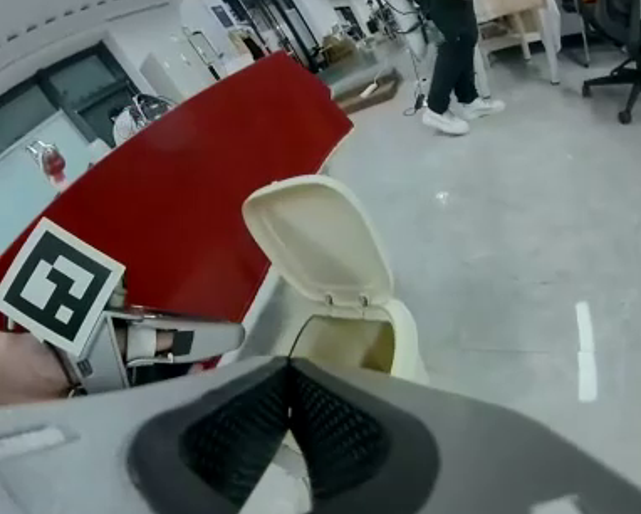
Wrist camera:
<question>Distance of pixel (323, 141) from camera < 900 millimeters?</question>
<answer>Yes</answer>
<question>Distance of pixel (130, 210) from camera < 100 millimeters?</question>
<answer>No</answer>
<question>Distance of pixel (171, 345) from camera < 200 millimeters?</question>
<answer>Yes</answer>
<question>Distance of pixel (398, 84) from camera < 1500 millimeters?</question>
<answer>No</answer>
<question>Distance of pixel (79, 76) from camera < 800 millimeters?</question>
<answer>No</answer>
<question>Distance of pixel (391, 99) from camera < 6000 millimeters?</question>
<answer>Yes</answer>
